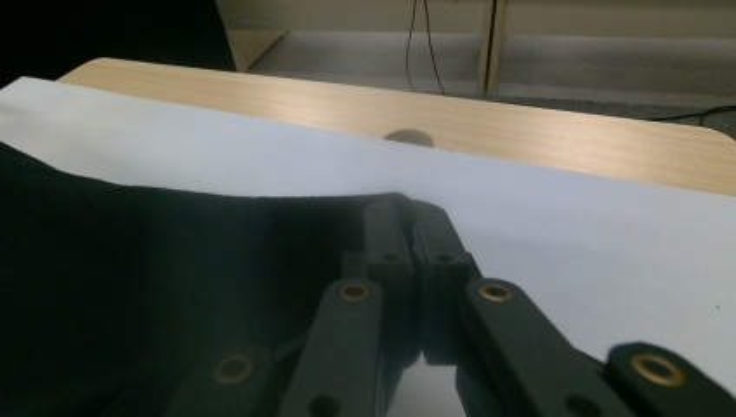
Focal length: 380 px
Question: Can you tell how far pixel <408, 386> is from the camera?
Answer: about 188 millimetres

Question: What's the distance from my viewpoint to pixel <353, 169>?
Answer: about 299 millimetres

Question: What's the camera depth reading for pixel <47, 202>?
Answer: about 190 millimetres

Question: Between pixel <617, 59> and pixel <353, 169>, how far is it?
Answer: about 1671 millimetres

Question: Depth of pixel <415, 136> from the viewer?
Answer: about 350 millimetres

